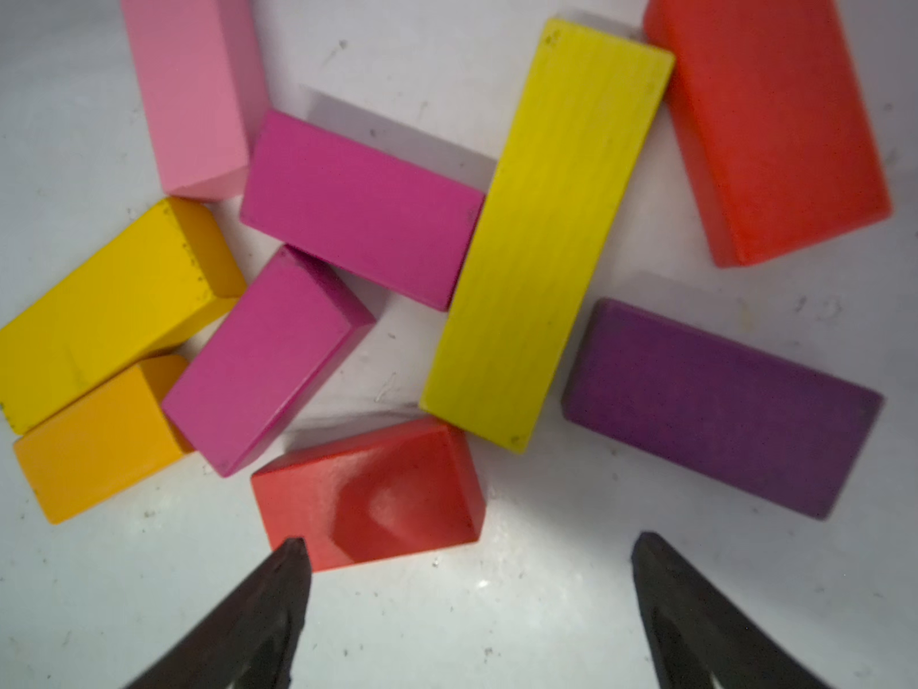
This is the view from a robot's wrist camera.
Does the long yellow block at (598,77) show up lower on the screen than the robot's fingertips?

no

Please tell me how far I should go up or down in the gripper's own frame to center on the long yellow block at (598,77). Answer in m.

up: 0.098 m

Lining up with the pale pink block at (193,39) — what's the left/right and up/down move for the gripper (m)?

left: 0.073 m, up: 0.108 m

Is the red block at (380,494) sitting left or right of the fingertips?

left

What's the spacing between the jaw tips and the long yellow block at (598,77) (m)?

0.108 m

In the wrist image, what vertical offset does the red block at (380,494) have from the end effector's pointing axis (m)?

up: 0.005 m

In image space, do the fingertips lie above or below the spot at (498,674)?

above

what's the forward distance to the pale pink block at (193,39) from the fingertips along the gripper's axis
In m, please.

0.059 m

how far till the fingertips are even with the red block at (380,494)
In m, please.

0.014 m

